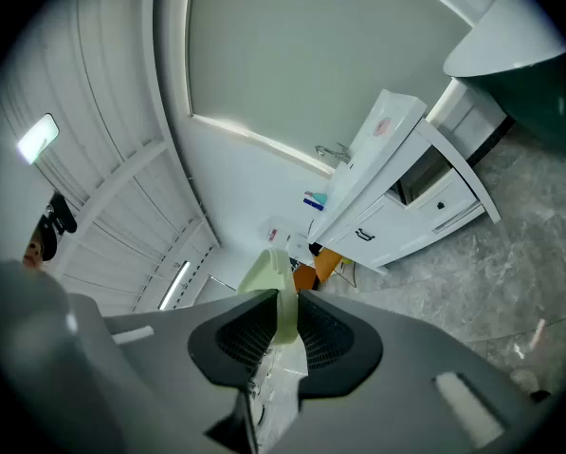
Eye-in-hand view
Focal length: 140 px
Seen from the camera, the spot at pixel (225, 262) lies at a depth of 4.31 meters.
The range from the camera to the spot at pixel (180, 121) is 1.22 meters.
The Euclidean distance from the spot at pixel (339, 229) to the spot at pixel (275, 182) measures 0.87 meters.
